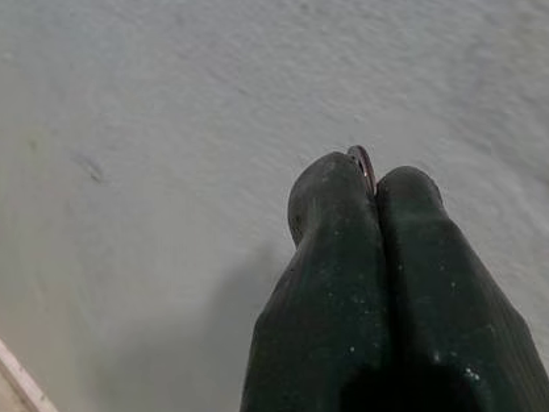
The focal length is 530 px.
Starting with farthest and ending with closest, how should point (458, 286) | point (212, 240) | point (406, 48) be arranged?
1. point (212, 240)
2. point (406, 48)
3. point (458, 286)

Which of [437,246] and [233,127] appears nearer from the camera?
[437,246]

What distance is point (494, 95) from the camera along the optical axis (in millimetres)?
121

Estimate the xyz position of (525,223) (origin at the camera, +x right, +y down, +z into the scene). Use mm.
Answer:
(64, 4, 130)

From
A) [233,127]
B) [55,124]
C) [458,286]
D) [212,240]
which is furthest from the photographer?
[55,124]

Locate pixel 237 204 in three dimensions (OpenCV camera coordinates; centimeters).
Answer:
(-1.5, -0.1, 22.4)

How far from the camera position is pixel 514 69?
0.377 ft

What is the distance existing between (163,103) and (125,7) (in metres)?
0.042

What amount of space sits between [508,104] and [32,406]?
93.3 centimetres

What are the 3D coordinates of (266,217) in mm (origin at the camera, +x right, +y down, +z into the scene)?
(-3, 4, 212)

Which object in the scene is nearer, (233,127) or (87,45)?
(233,127)

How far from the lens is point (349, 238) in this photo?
0.237 feet

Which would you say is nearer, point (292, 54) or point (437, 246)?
point (437, 246)

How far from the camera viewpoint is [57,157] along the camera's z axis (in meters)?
0.351

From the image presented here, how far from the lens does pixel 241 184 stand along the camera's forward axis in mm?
215

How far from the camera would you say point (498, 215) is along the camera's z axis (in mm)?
135

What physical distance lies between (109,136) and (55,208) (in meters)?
0.138

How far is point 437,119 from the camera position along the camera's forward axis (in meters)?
0.136

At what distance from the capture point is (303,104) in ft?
0.558

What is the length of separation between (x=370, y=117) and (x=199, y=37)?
0.256 feet

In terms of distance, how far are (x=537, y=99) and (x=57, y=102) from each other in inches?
10.75

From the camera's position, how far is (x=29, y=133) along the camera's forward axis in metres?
0.370

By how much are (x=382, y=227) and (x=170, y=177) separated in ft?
0.608
